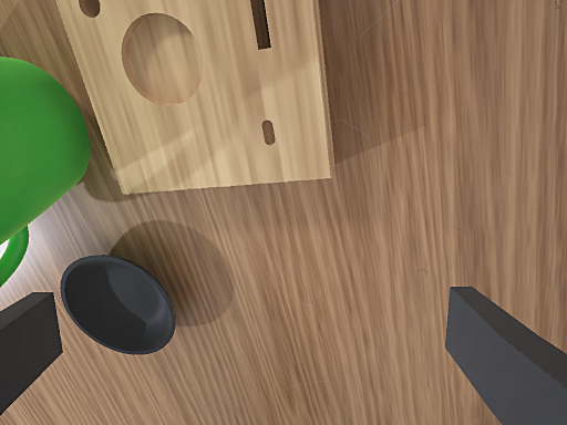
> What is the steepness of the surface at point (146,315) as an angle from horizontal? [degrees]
4
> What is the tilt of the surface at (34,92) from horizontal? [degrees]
82
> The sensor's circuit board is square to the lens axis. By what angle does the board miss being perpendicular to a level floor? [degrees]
62
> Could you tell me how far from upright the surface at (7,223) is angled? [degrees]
4
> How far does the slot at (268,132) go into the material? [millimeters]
4
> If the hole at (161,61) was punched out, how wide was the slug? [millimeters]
38
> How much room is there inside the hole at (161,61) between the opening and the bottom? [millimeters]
7
